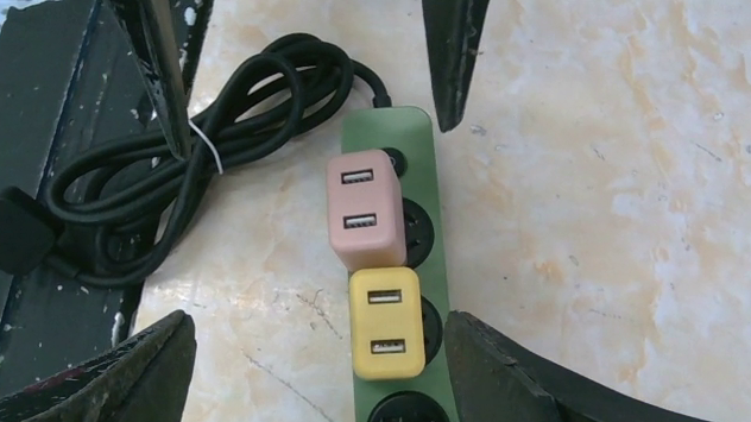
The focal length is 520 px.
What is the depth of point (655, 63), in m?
0.28
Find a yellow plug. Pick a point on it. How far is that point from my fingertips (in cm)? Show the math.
Where the fingertips would meet: pixel (322, 326), depth ≈ 14.9 cm
Yellow plug: pixel (386, 326), depth ≈ 18.5 cm
Ahead = object depth - fingertip depth = 18.5 - 14.9 = 3.6 cm
Right of the fingertips ≈ 2.2 cm
Down from the fingertips ≈ 0.5 cm
Total distance = √(ahead² + right² + down²) = √(3.6² + 2.2² + 0.5²) = 4.2 cm
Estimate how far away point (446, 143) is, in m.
0.28
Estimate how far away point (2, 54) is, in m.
0.30
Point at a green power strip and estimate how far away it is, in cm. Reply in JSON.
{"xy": [383, 127], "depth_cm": 25.4}
